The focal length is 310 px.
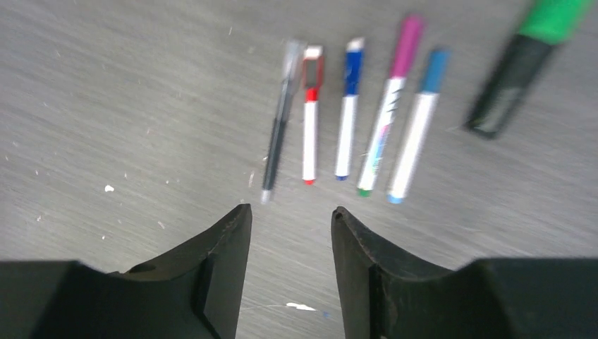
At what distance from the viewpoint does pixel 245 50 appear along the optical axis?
24.9cm

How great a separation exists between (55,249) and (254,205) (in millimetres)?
257

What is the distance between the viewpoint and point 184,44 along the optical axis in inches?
10.01

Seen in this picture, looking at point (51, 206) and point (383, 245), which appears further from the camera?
point (51, 206)

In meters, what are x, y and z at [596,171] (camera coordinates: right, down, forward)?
(0.239, -0.001, 0.240)

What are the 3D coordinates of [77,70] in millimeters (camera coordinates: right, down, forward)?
(-199, -94, 276)

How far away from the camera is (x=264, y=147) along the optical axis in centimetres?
27.4

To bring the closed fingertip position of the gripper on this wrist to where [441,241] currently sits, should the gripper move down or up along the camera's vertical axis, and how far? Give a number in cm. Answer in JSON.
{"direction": "down", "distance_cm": 4.5}

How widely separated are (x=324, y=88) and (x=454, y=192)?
0.143 metres

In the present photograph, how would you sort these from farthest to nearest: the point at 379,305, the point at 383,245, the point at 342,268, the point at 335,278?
1. the point at 335,278
2. the point at 342,268
3. the point at 383,245
4. the point at 379,305

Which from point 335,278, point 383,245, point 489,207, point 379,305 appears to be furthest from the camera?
point 335,278

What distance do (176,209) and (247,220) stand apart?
0.196 m

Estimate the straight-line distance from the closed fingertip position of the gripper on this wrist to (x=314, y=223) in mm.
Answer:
147

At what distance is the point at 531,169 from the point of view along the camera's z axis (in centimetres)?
24.6

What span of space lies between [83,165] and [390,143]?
301 mm

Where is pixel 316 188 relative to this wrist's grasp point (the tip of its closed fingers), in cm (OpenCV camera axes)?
(2.2, -0.4, 13.0)

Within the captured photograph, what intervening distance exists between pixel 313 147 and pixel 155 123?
0.489 feet

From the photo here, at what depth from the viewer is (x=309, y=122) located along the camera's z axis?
0.831 feet

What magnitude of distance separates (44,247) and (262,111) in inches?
12.49

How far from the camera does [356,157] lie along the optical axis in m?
0.264

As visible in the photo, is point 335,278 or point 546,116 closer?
point 546,116

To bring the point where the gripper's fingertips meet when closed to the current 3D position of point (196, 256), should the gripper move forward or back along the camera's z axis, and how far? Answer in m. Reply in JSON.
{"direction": "back", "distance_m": 0.066}

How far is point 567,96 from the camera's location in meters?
0.225

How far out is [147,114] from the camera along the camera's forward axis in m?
0.280

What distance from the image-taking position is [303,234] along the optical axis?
29.8 centimetres

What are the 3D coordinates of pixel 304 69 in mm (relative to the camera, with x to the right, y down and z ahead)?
(7, -83, 243)
